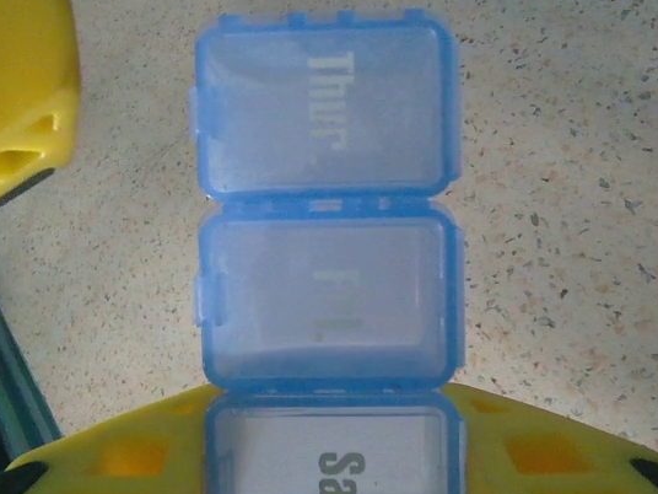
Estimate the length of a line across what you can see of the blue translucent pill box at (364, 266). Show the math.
Real span: about 3.9 cm
Edge pixels: (200, 270), (462, 264)
Apparent span = sqrt((462 - 200)^2 + (270 - 264)^2) = 262 px
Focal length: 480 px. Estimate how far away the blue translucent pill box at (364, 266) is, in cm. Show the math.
Distance = focal length * real span / apparent span = 480 * 3.9 / 262 = 7.1 cm
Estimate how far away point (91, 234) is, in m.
0.346
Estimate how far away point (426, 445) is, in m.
0.071
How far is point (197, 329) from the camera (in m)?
0.265
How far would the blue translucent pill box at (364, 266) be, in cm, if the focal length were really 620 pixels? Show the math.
Distance = focal length * real span / apparent span = 620 * 3.9 / 262 = 9.2 cm
